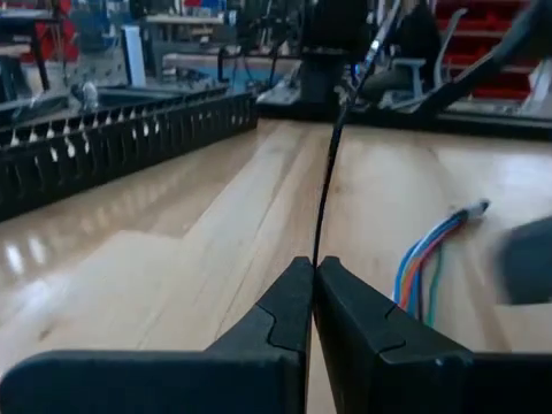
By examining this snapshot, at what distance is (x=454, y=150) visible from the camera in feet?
1.385

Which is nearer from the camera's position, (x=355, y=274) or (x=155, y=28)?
(x=355, y=274)

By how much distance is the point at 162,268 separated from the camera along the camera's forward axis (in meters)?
0.207

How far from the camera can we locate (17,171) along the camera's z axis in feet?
0.807

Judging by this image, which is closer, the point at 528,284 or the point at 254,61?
the point at 528,284

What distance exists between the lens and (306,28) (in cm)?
45.0

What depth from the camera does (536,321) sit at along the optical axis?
178 mm

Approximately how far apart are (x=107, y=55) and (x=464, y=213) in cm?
496.3

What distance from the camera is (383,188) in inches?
12.48

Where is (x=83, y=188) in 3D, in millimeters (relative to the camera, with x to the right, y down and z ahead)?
(-151, -15, 290)

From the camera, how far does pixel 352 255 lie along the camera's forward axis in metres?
0.224

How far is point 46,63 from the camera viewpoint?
3.991m

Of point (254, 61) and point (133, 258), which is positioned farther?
point (254, 61)

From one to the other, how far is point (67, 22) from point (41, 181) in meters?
4.769

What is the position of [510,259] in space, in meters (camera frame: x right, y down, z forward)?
(0.067, 0.015, 0.106)

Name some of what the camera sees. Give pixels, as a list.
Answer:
- thin black strand [329, 173]

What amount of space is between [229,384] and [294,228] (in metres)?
0.217

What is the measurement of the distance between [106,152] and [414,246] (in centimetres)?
24.5
